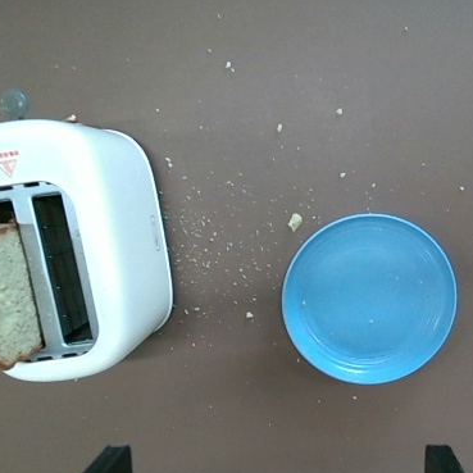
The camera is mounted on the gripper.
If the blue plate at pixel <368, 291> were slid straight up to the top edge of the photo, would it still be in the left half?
No.
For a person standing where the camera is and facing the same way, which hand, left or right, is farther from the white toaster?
Right.
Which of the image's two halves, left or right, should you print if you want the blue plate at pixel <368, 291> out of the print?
Left.
